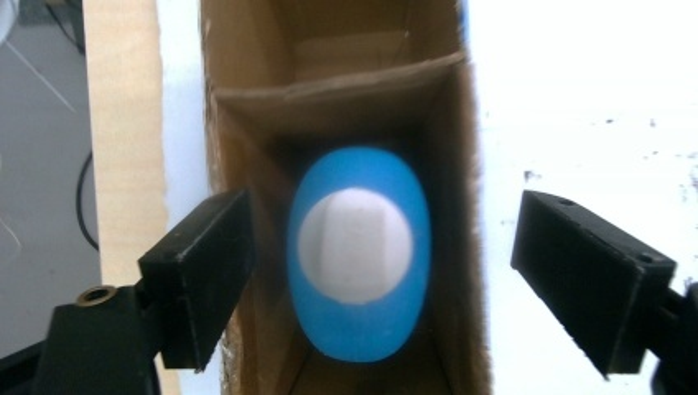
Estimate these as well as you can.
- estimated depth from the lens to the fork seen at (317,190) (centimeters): not in the image
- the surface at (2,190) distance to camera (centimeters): 115.4
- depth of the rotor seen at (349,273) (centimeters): rotor not found
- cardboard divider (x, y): (330,91)
